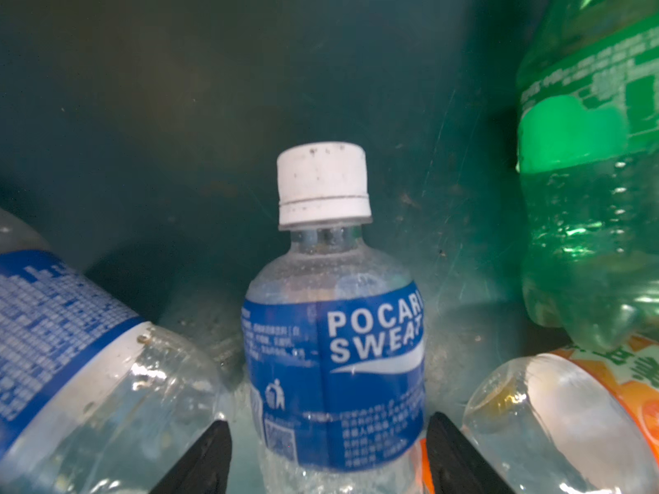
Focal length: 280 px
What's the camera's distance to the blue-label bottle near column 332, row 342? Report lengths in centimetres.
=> The depth is 7.3 centimetres.
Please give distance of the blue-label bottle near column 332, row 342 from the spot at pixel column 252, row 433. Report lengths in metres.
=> That's roughly 0.099 metres.
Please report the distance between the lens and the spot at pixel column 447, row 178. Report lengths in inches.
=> The spot at pixel column 447, row 178 sits about 5.4 inches away.
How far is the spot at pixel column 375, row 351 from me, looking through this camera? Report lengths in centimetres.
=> The depth is 7.4 centimetres.
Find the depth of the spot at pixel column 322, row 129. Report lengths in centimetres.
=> 12.9 centimetres from the camera.
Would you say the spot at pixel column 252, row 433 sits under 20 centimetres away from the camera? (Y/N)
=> Y
